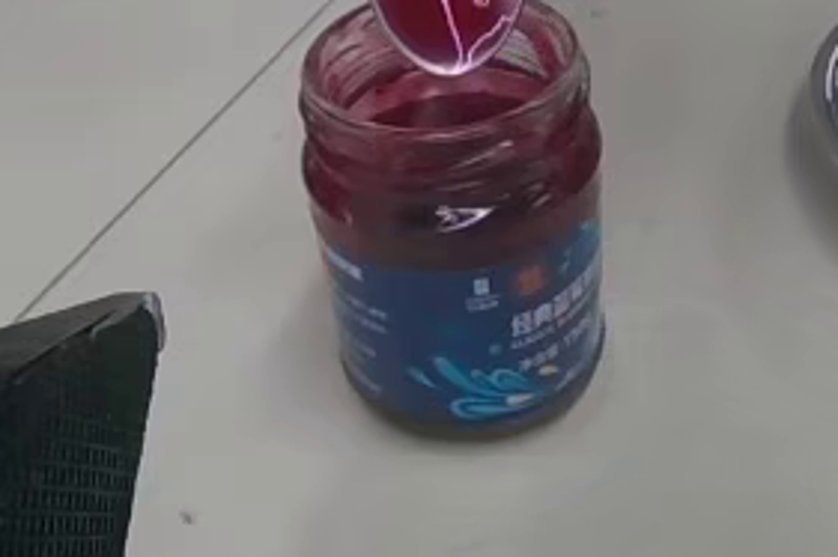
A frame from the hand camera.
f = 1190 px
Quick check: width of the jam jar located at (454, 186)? 50 millimeters or so.
